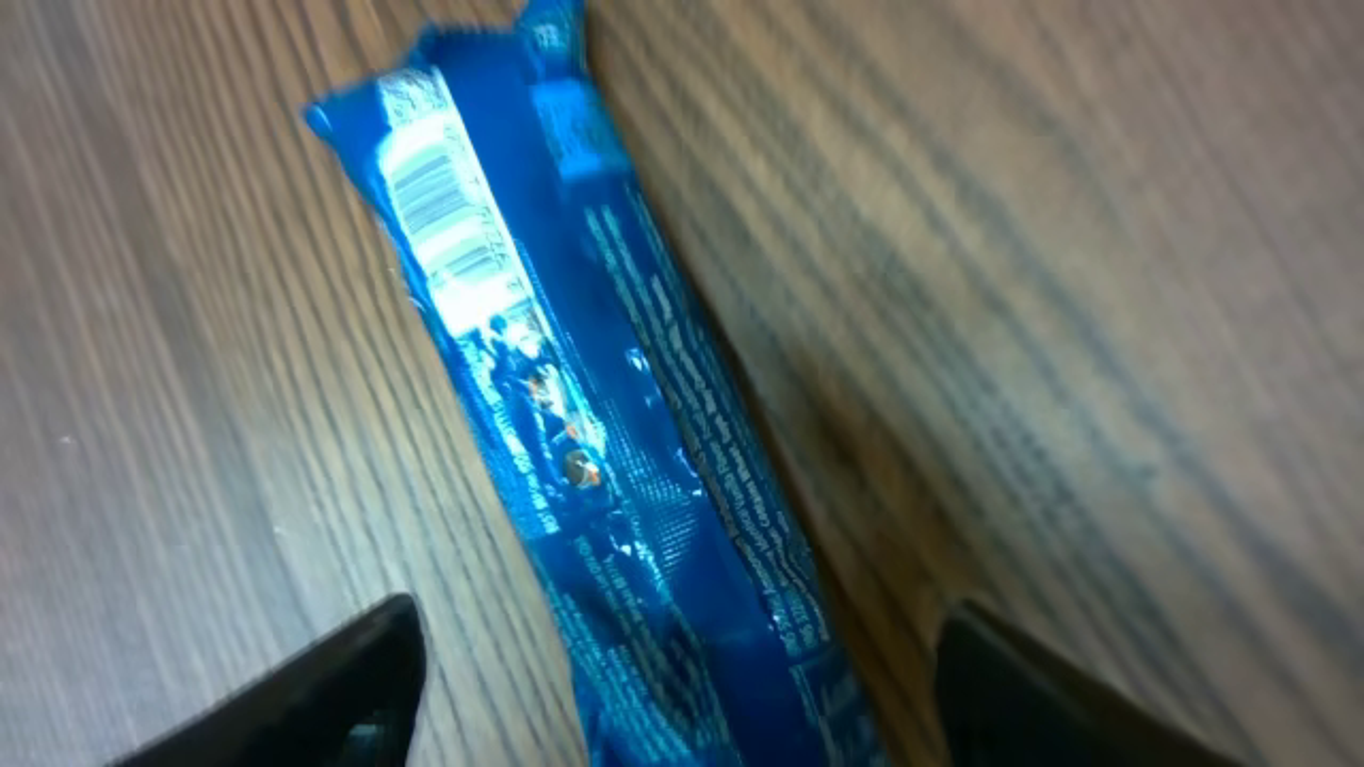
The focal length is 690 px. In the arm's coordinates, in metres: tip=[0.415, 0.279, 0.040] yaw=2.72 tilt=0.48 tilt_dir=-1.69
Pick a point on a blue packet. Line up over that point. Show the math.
Blue packet: pixel (472, 137)
Going straight down, the gripper lands at: (691, 599)
Offset right in the picture ≈ -0.038 m
Offset up in the picture ≈ 0.076 m
Picture right, in the arm's axes = (cos(yaw), sin(yaw)) = (cos(2.72), sin(2.72)) = (-0.912, 0.409)
Picture up, in the arm's axes = (-sin(yaw), cos(yaw)) = (-0.409, -0.912)
Move = offset right · picture right + offset up · picture up = -0.038 · (-0.912, 0.409) + 0.076 · (-0.409, -0.912) = (0.004, -0.085) m
Goal = tip + move = (0.415, 0.279) + (0.004, -0.085) = (0.419, 0.194) m
Distance to move = √(0.004² + (-0.085)²) = 0.085 m
Lined up to begin with (within 0.02 m)? 0.085 ≥ 0.02, so no
